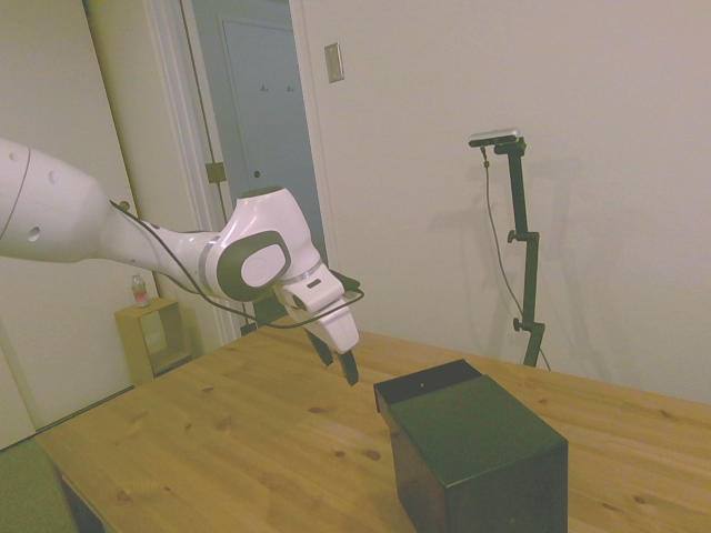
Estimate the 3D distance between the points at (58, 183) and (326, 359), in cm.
51.4
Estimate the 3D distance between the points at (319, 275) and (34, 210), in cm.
35.9
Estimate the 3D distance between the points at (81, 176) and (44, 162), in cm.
3.2
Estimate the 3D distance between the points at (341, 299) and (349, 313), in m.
0.024
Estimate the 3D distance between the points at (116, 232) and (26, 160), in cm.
15.1
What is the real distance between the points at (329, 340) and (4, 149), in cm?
44.5
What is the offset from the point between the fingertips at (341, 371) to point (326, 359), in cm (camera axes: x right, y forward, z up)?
-2.9, 2.6, 1.6
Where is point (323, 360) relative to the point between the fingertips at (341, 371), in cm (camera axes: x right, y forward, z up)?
-3.3, 2.4, 1.5
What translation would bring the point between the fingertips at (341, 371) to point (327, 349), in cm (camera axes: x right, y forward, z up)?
-2.7, 2.3, 3.5
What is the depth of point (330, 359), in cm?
80.6
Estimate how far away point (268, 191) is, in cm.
61.2
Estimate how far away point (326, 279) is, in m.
0.651
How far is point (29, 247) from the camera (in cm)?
41.0
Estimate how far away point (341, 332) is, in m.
0.637
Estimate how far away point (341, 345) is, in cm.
64.0
